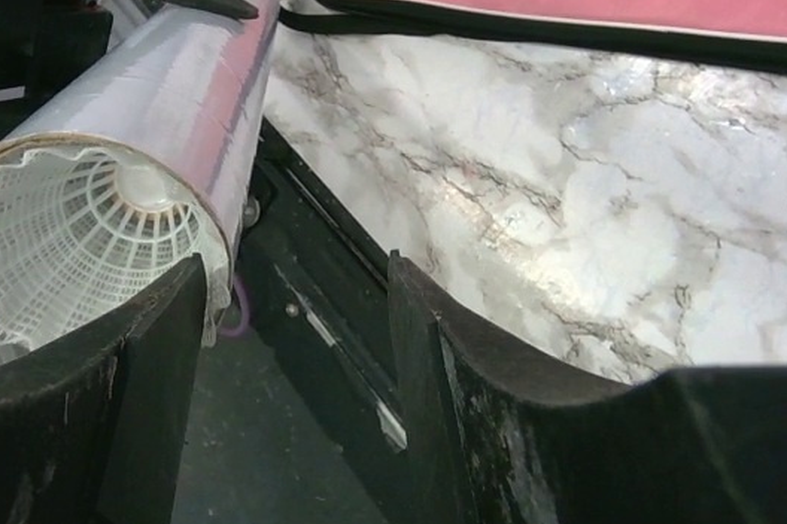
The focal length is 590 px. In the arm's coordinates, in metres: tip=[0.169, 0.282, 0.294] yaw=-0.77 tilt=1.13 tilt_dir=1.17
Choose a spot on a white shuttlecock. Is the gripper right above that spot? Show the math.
White shuttlecock: at (79, 228)
Where the gripper would land: (582, 264)
Offset right in the picture ≈ -0.056 m
Offset up in the picture ≈ 0.012 m
Picture right, in the arm's axes = (cos(yaw), sin(yaw)) = (cos(-0.77), sin(-0.77)) = (0.718, -0.696)
Picture up, in the arm's axes = (-sin(yaw), cos(yaw)) = (0.696, 0.718)
Move = offset right * picture right + offset up * picture up = -0.056 * (0.718, -0.696) + 0.012 * (0.696, 0.718) = (-0.032, 0.048) m
New position = tip + move = (0.169, 0.282) + (-0.032, 0.048) = (0.137, 0.330) m
Length of the move = sqrt((-0.032)^2 + 0.048^2) = 0.058 m
Lined up (within 0.02 m)? 0.058 >= 0.02, so no
